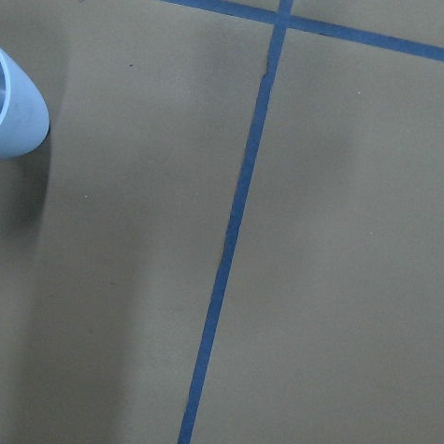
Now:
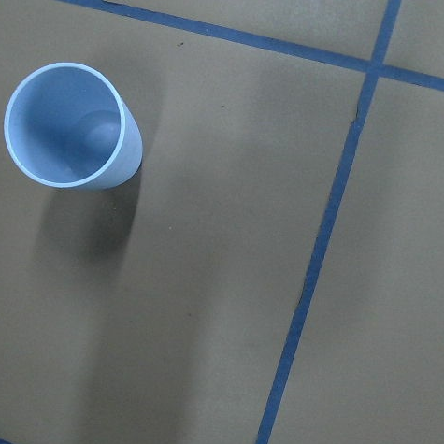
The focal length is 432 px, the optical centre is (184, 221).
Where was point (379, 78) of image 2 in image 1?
[287, 30]
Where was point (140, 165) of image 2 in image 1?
[48, 132]
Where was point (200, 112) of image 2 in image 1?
[108, 72]
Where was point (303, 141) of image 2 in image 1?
[215, 98]
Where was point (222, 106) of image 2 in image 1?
[131, 64]
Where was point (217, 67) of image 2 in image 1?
[122, 24]
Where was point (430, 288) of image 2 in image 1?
[345, 238]
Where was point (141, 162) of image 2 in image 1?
[49, 128]
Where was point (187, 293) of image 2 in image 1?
[108, 262]
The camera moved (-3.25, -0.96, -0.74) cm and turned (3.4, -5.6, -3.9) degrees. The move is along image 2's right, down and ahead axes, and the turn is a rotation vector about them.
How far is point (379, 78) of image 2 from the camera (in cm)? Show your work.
Same point in image 1: (287, 30)
Lens distortion: small
Without the rotation = (287, 30) rotated by (-3.4, 5.6, 3.9) degrees = (342, 64)
Disparity in x = 342 - 379 = -37 px
Pixels from centre = 342 - 184 = 158 px
Depth = (focal length * move right - pixels from centre * move ahead) / disparity = (432 * (-3.25) - 158 * (-0.74)) / (-37) = (-1404 - (-116.92)) / (-37) = -1287.08 / (-37) = 34.8 cm
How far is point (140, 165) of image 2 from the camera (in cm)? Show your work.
Same point in image 1: (48, 132)
Lens distortion: small
Without the rotation = (48, 132) rotated by (-3.4, 5.6, 3.9) degrees = (100, 153)
Disparity in x = 100 - 140 = -40 px
Pixels from centre = 100 - 184 = -84 px
Depth = (focal length * move right - pixels from centre * move ahead) / disparity = (432 * (-3.25) - (-84) * (-0.74)) / (-40) = (-1404 - 62.16) / (-40) = -1466.16 / (-40) = 36.7 cm
